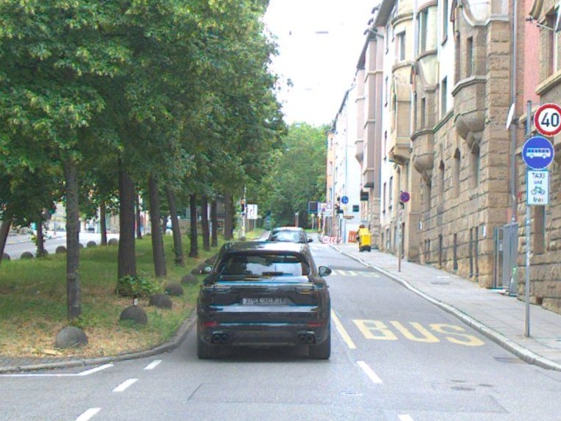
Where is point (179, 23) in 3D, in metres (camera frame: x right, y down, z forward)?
(-1.46, -2.59, 17.46)

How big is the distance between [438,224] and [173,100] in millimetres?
31271

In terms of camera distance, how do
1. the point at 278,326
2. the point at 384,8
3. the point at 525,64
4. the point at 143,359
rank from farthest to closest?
the point at 384,8 → the point at 525,64 → the point at 143,359 → the point at 278,326

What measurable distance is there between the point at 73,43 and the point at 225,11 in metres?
2.29

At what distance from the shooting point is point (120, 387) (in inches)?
532

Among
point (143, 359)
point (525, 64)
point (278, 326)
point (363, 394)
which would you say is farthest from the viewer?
point (525, 64)

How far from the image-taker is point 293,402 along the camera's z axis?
12270 mm

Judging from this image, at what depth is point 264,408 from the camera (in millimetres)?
11635

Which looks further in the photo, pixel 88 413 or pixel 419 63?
pixel 419 63

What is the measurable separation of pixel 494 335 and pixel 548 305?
6.26 metres

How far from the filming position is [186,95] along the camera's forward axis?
1899 centimetres

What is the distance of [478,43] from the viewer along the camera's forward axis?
3817 cm

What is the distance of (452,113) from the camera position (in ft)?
149

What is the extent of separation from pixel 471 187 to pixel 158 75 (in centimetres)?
2270

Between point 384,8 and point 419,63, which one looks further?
point 384,8

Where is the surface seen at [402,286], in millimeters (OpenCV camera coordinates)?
(3911, 2328, 38001)

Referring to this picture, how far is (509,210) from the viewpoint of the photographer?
3699 cm

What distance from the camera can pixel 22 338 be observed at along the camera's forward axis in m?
18.3

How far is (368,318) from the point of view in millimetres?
25851

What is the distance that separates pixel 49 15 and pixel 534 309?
15.0 metres

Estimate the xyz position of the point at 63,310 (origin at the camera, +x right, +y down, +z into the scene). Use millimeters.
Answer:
(-3749, 1663, 20706)

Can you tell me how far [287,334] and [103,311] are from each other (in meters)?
6.61
